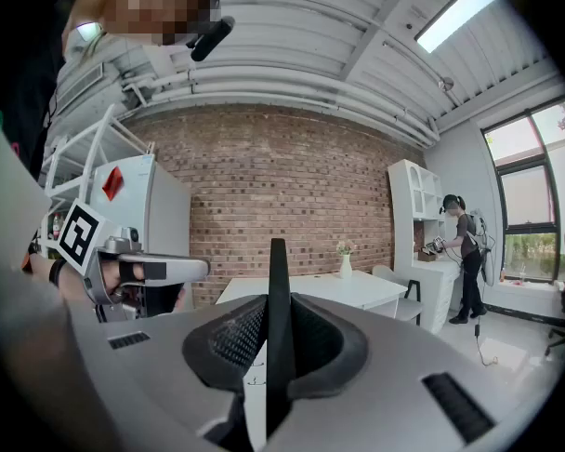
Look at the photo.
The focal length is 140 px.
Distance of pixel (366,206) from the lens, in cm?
147 centimeters

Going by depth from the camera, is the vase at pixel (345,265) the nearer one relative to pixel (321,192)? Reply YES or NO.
YES

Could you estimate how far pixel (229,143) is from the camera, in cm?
123 centimeters

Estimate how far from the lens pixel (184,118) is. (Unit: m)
1.15 meters

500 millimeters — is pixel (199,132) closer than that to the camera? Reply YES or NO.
NO

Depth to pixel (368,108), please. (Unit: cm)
124 centimeters

